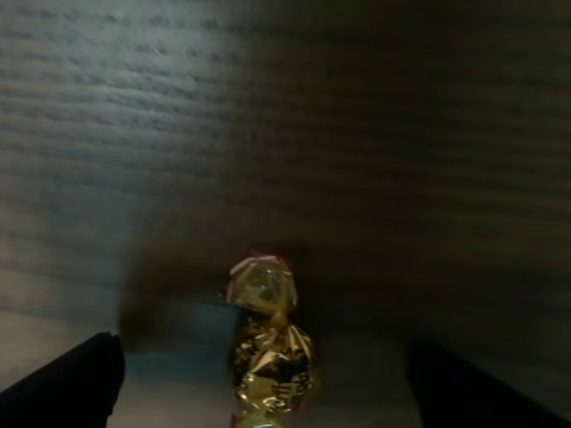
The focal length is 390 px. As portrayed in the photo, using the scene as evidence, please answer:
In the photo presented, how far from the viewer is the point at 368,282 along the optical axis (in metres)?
0.094

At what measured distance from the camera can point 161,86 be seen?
0.078m

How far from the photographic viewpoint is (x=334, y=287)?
94 mm

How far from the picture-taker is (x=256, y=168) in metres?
0.085

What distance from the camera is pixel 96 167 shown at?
84 millimetres

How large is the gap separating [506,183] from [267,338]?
2.50 inches

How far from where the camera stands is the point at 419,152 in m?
0.084

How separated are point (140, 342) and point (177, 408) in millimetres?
24

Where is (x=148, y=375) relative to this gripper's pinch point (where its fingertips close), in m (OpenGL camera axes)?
(-0.034, -0.012, -0.004)

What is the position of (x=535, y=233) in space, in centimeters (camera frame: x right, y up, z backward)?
(5.7, -0.4, -9.0)

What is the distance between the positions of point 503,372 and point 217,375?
76 mm

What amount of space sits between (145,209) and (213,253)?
18 mm

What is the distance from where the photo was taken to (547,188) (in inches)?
3.41

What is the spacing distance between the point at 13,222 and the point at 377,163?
0.276 feet

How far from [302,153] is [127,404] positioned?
8.5 centimetres

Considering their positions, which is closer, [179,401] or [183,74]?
[183,74]

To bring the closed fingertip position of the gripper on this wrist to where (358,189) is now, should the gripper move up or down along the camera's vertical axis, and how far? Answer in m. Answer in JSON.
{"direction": "up", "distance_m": 0.037}

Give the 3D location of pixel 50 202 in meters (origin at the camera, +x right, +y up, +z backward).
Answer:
(-0.054, 0.003, -0.087)

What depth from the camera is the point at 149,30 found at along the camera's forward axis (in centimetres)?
7.4

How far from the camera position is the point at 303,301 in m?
0.096

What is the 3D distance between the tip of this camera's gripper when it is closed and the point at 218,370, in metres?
0.018

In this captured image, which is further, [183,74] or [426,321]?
[426,321]

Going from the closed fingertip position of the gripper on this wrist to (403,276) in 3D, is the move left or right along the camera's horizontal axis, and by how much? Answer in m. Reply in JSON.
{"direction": "right", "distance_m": 0.032}

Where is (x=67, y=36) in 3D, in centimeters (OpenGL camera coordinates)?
(-4.3, 3.5, -7.4)
